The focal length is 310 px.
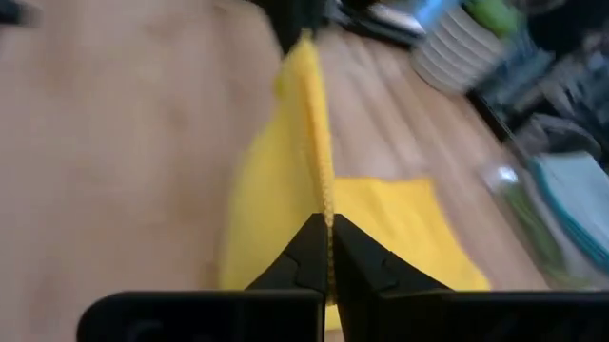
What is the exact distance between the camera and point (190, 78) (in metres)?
0.32

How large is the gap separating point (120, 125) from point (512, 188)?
1.723ft

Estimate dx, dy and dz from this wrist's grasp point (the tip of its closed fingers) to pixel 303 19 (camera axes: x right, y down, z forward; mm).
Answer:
(-10, -107, 67)

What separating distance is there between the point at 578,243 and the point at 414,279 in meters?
0.45

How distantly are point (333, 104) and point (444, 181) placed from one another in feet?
0.60

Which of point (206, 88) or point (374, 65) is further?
point (374, 65)

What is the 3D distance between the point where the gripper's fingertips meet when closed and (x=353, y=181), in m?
0.23

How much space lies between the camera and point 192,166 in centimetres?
25.8

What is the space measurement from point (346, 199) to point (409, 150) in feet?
0.52

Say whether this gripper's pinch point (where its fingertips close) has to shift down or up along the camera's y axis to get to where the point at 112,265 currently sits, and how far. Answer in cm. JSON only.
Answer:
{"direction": "down", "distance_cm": 4.0}

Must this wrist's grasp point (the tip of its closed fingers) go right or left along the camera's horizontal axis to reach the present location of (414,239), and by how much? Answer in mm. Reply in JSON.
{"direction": "right", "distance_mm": 108}

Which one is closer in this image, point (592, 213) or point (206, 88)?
point (206, 88)

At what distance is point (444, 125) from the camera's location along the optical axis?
1.691 feet

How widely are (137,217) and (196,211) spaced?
0.04 metres

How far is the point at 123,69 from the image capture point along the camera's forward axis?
0.28m

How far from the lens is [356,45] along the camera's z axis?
0.55 meters

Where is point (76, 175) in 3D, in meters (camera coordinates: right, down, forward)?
(-0.157, 0.002, 0.213)

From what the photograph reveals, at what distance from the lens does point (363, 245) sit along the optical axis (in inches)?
3.12

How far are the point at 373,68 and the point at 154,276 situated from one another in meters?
0.46

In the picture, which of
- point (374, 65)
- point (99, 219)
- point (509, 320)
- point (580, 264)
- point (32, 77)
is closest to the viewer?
point (509, 320)

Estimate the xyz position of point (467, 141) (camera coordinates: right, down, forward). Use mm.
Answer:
(282, -54, 520)

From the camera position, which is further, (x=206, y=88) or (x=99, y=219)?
(x=206, y=88)

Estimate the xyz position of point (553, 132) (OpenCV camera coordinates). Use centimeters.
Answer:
(39.6, -6.4, 48.0)

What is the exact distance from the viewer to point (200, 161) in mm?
265

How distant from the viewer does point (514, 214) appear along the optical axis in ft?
1.47

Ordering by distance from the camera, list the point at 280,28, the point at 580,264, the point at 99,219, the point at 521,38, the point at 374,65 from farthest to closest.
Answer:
the point at 521,38
the point at 374,65
the point at 580,264
the point at 99,219
the point at 280,28

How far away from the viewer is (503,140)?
1.920ft
